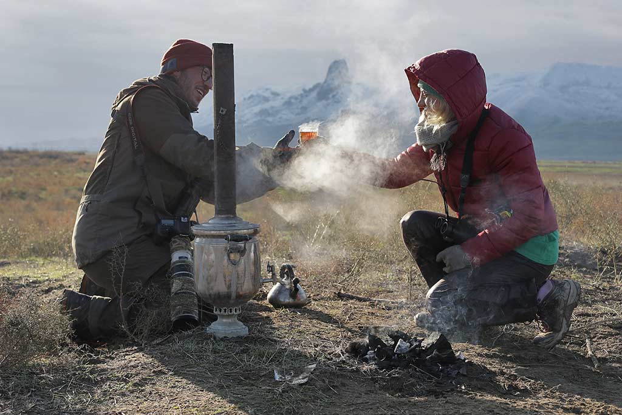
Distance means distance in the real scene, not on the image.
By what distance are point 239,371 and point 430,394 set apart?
1.01 m

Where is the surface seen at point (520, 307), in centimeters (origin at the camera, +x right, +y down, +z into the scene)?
(133, 63, 416)

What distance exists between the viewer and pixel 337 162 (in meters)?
5.02

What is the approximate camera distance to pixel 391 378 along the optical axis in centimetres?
346

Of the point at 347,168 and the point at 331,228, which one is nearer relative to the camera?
the point at 347,168

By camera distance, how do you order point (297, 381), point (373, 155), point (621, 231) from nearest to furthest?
point (297, 381), point (373, 155), point (621, 231)

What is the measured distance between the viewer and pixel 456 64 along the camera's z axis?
161 inches

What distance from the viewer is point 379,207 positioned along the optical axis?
30.0 feet

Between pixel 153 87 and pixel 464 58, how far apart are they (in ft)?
7.12

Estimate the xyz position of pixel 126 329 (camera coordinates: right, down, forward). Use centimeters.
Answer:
(-117, 77, 418)

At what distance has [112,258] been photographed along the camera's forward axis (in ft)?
15.0

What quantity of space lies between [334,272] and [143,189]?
7.41 feet

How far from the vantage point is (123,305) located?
14.7 feet

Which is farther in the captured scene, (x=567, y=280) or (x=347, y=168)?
(x=347, y=168)

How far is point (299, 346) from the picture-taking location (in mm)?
3920

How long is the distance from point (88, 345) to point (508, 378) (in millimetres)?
2772

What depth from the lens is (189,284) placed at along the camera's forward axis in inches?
171

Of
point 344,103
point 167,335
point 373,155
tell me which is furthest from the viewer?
point 344,103

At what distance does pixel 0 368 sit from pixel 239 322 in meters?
1.37

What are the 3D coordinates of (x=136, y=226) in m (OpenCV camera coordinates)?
(-1.24, 0.13, 4.66)

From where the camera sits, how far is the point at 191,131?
15.1 feet

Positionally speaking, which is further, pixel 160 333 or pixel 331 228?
pixel 331 228

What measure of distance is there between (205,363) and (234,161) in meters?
1.22
